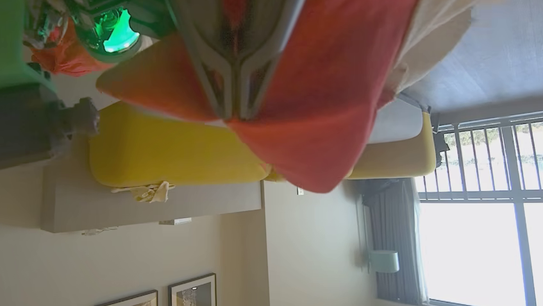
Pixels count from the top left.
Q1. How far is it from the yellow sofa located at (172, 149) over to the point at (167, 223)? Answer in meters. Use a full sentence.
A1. The yellow sofa located at (172, 149) and the point at (167, 223) sit about 0.69 m from each other.

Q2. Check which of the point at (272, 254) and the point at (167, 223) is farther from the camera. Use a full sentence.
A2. Between the point at (272, 254) and the point at (167, 223), the one lying at greater depth is the point at (272, 254).

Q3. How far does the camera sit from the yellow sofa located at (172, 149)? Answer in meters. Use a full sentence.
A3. The yellow sofa located at (172, 149) appears at a camera distance of 1.49 m.

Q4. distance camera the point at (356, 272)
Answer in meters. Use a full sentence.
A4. The point at (356, 272) is at a depth of 3.39 m.

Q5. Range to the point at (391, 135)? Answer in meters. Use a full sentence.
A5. The distance between the lens and the point at (391, 135) is 2.35 m.

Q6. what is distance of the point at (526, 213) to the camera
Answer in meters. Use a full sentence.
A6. In camera coordinates, the point at (526, 213) has a depth of 3.01 m.

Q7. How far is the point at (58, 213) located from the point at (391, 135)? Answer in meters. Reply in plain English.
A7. Straight-line distance, the point at (58, 213) to the point at (391, 135): 2.12 m.

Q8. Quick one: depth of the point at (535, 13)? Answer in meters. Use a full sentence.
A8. Measured from the camera, the point at (535, 13) is 1.45 m away.

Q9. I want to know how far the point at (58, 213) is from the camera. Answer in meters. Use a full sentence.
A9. Seen from the camera, the point at (58, 213) lies at a depth of 1.29 m.

